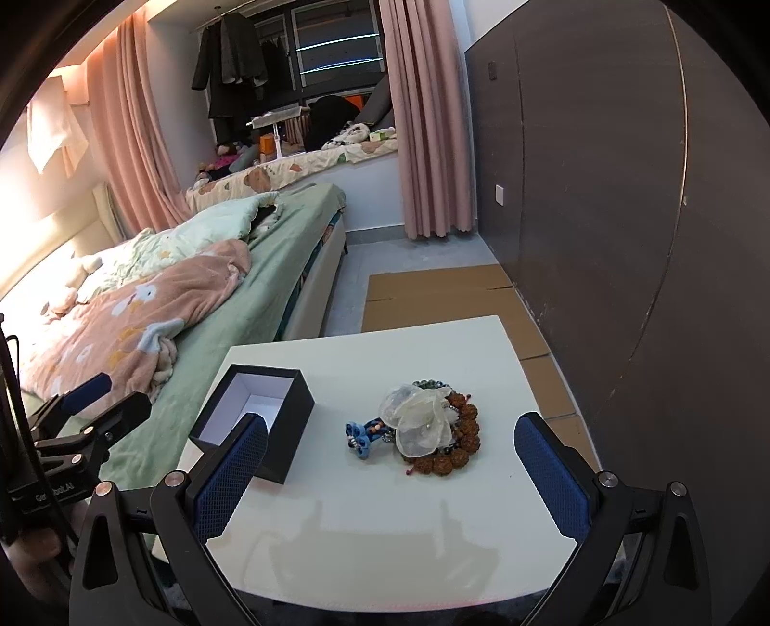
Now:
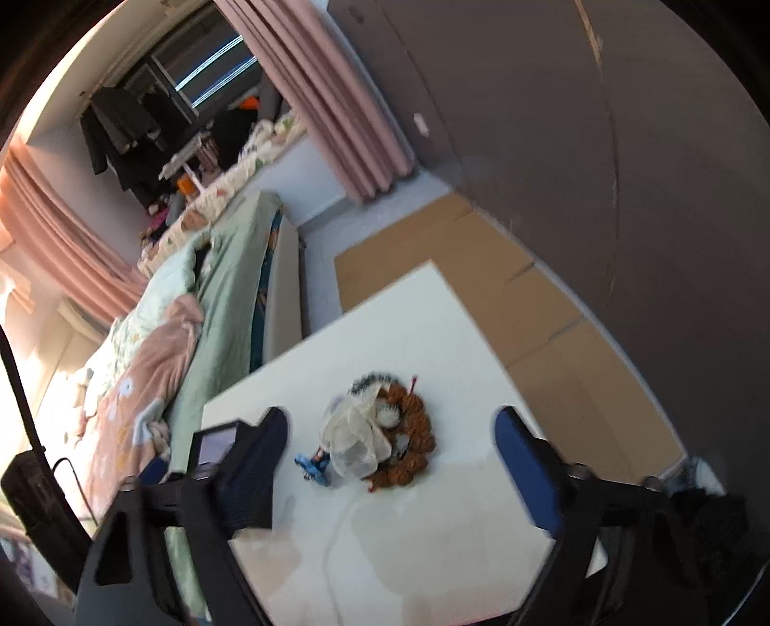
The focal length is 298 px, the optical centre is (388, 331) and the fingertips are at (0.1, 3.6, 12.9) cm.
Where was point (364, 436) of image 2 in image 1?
[440, 421]
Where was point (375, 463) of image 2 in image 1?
[433, 448]
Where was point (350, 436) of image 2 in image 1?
[423, 418]
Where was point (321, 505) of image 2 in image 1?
[352, 475]
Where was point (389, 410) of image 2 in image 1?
[452, 410]
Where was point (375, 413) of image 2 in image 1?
[444, 407]
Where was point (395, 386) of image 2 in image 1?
[456, 395]
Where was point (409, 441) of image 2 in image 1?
[459, 440]
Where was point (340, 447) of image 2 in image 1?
[407, 425]
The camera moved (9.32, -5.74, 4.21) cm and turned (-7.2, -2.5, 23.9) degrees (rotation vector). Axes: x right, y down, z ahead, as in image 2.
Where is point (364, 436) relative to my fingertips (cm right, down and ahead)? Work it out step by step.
In image 1: (440, 421)
Lens distortion: small
Corrected for the turn = (440, 421) rotated by (7.2, 2.5, -23.9) degrees = (476, 353)
Disparity in x = 476 − 364 = 112 px
Pixels from centre = 476 − 388 = 88 px
Depth = (focal length × move right − pixels from centre × move ahead) ÷ disparity = (298 × 9.32 − 88 × 4.21) ÷ 112 = (2777.36 − 370.48) ÷ 112 = 2406.88 ÷ 112 = 21.5 cm
Right of the camera ≈ -1.8 cm
Down from the camera ≈ 8.0 cm
Offset = (right, down, depth) − fingertips = (-1.8, 8.0, 21.5) − (0.1, 3.6, 12.9) = (-1.9, 4.4, 8.6) cm
Would closing now pinch that exact spot? no
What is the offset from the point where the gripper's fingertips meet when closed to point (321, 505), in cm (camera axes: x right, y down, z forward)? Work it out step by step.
In image 1: (352, 475)
Lens distortion: too large to triangulate
Depth ≈ 24.4 cm
Right of the camera ≈ -6.5 cm
Down from the camera ≈ 16.6 cm
Offset = (right, down, depth) − fingertips = (-6.5, 16.6, 24.4) − (0.1, 3.6, 12.9) = (-6.6, 13.0, 11.5) cm
Would closing now pinch that exact spot? no
